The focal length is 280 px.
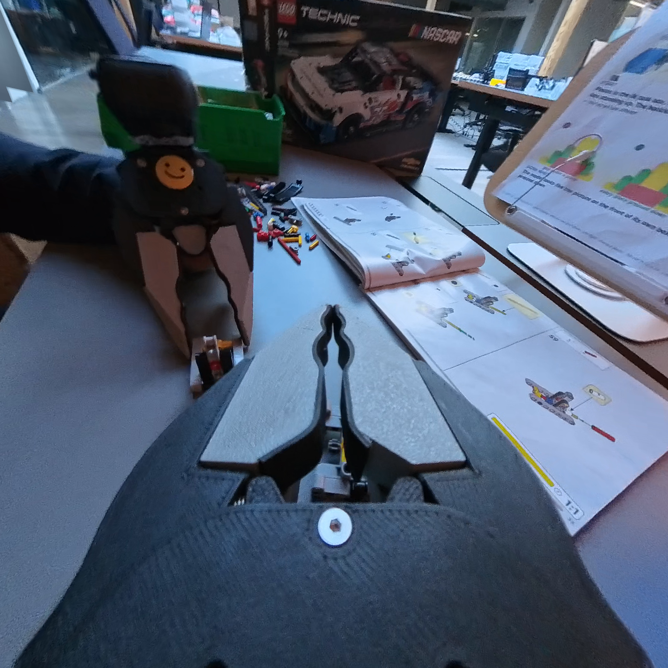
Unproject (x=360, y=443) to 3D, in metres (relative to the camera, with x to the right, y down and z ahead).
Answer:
(0.007, 0.027, 0.070)

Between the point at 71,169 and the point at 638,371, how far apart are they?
61.5 centimetres

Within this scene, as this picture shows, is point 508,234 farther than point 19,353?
Yes

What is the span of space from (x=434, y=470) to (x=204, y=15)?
11.674 feet

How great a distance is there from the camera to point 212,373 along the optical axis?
0.213 m

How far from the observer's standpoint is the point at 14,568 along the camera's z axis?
137mm

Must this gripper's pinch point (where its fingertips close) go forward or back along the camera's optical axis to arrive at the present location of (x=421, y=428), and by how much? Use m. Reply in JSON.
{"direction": "back", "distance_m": 0.080}

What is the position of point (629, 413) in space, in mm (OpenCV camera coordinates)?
(263, 70, 249)

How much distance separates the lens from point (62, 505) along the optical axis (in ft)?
0.513

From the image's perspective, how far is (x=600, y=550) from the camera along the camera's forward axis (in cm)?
17.6

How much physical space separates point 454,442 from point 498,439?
11mm

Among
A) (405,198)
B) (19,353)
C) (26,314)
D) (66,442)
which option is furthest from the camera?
(405,198)

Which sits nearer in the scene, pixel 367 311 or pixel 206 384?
pixel 206 384

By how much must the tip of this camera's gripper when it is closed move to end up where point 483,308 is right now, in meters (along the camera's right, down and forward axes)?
(0.177, -0.017, 0.178)

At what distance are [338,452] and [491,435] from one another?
0.421 feet

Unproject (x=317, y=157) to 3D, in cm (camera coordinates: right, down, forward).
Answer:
(-4.0, -43.8, 69.4)

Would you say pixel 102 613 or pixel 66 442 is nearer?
pixel 102 613

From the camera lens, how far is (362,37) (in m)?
0.564

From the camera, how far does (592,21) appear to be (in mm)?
4853

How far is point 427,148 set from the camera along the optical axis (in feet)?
2.169

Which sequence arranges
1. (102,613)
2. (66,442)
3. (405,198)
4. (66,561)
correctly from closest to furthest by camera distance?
1. (102,613)
2. (66,561)
3. (66,442)
4. (405,198)

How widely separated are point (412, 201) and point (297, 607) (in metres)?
0.623

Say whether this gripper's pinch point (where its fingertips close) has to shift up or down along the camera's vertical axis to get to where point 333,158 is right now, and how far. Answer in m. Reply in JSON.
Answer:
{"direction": "up", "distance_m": 0.427}

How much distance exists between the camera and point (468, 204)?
0.597 m

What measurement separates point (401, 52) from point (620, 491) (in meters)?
0.775

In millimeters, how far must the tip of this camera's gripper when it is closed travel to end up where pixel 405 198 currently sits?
511

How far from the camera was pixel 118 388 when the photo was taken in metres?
0.208
